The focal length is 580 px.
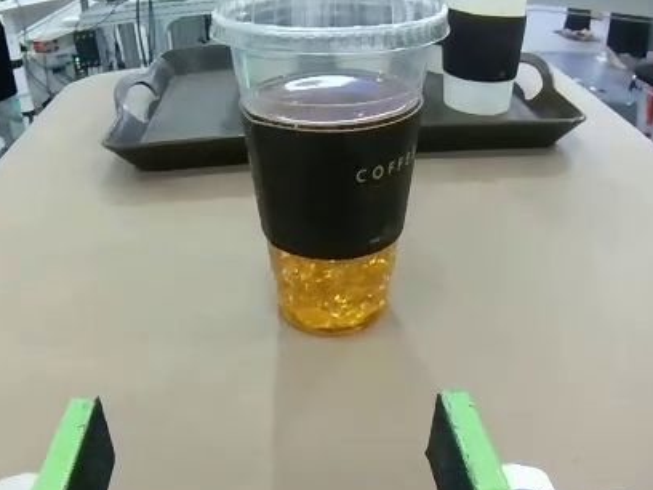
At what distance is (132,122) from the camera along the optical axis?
47.2 centimetres

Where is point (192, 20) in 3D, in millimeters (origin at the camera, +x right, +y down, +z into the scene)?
(-503, -867, 2079)

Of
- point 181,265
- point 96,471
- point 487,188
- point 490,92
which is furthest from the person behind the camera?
point 490,92

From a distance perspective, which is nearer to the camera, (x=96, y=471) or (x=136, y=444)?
(x=96, y=471)

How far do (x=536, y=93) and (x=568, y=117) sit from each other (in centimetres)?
7.3

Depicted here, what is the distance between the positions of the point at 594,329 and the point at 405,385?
105mm

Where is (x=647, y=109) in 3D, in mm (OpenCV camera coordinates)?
(1531, -632, 2420)

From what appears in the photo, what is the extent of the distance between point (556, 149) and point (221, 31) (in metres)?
0.340

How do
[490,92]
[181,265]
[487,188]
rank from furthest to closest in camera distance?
[490,92] → [487,188] → [181,265]

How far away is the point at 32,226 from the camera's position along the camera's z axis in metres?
0.370

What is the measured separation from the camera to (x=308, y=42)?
0.600 feet

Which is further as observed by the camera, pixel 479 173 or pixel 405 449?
pixel 479 173

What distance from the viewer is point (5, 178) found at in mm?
442

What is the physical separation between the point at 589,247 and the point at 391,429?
185 mm

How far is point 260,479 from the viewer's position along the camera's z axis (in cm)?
20.8

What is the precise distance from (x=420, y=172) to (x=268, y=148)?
0.219 m

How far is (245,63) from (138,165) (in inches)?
9.90

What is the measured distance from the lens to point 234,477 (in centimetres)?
20.9

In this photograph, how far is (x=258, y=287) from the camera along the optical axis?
12.15 inches

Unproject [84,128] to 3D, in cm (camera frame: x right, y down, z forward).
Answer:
(-23.4, -11.3, 52.2)

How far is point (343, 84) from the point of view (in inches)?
7.68

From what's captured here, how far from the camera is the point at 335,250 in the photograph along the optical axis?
0.241 m

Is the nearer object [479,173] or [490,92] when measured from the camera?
[479,173]
